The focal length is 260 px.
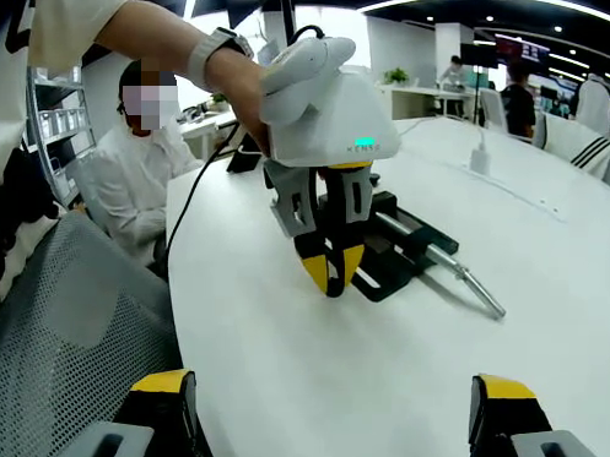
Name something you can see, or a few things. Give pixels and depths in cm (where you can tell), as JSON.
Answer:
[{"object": "seated person", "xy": [135, 178], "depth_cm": 74.7}, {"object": "vise", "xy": [405, 244], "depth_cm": 24.2}, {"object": "grey mesh chair", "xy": [57, 336]}]

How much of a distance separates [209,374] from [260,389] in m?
0.049

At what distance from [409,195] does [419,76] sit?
5223 mm

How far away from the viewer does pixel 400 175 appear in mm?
466

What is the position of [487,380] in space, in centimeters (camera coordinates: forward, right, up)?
(10.0, 10.2, -8.3)

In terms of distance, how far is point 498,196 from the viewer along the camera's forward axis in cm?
37.1

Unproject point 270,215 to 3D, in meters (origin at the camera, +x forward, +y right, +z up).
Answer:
(0.395, -0.052, 0.021)

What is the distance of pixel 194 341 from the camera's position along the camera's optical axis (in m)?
0.215

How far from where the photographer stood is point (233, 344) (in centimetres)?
20.9

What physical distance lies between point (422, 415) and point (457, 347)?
0.068 m

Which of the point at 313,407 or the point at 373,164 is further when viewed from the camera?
the point at 373,164

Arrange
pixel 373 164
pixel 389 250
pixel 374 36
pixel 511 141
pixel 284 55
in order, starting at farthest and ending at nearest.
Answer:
1. pixel 374 36
2. pixel 511 141
3. pixel 373 164
4. pixel 389 250
5. pixel 284 55

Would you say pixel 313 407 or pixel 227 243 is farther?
pixel 227 243

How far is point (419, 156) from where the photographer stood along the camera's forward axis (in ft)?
1.827

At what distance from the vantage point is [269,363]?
0.190 meters

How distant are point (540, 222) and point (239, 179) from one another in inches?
23.13

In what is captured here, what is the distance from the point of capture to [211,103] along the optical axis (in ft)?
10.053

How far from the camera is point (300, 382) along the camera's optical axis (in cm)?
17.2
